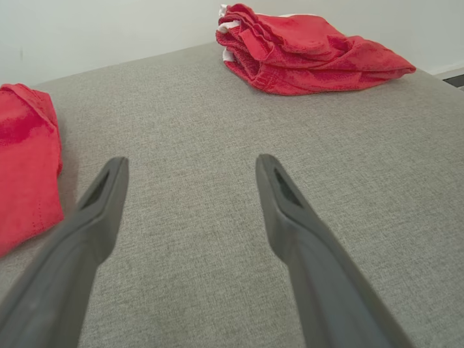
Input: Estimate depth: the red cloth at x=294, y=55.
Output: Somewhere near 0.275 m.
